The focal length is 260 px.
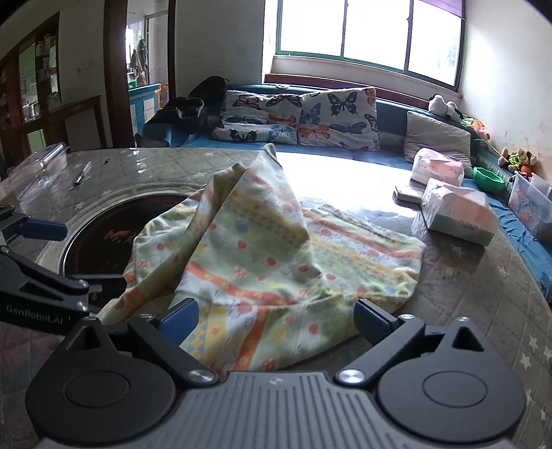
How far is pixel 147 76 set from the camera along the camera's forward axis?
3135mm

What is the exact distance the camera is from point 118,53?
1.70 m

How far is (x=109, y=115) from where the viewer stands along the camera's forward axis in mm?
2048

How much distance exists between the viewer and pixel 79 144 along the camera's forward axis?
7.226ft

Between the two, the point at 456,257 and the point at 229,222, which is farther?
the point at 456,257

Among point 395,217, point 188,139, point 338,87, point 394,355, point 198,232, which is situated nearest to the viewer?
point 394,355

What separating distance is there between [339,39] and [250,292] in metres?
2.86

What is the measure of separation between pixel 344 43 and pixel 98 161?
2.63 meters

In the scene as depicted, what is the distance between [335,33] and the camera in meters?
1.97

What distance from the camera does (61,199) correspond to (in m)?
0.37

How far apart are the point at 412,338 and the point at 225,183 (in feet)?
0.79

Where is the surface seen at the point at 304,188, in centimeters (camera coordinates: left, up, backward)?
(-4.7, 8.5, -41.9)

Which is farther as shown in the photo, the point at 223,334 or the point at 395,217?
the point at 395,217

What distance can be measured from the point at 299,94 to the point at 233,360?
1.95 meters

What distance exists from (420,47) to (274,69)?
163.1 cm

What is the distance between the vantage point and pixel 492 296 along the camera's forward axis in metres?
0.23

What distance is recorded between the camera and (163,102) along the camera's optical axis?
133.78 inches

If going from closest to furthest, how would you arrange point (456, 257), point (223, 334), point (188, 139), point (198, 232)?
point (223, 334) < point (198, 232) < point (456, 257) < point (188, 139)

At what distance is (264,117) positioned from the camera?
66.86 inches

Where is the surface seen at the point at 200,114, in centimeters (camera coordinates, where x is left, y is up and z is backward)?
(46.5, 77.7, -141.3)

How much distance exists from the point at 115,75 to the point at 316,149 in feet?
7.17

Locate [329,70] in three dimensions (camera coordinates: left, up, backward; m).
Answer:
(-0.530, 1.670, -2.107)
